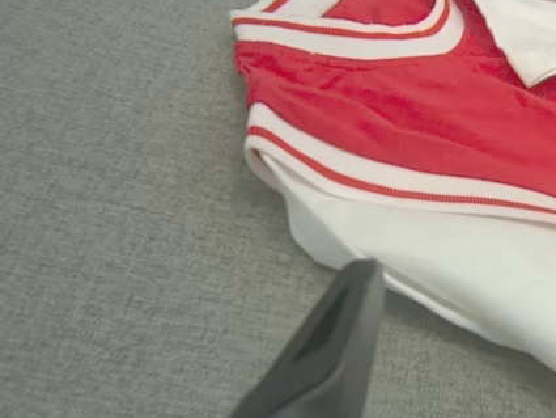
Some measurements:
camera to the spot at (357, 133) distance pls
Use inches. 8.5
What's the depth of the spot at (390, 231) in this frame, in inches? 7.3
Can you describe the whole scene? Red and white clothing lies on a plain grey fabric surface, toward the upper right of the view. The red part has white ribbed edges with red stripes, and white cloth shows below it. A blurry dark grey gripper finger reaches in from the bottom.
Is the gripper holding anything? Nothing that can be seen
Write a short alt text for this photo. Red and white clothing with striped trim lies on a grey fabric surface near a dark gripper finger.
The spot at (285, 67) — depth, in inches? 9.5
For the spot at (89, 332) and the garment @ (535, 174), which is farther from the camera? garment @ (535, 174)
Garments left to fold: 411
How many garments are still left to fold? 411 garments
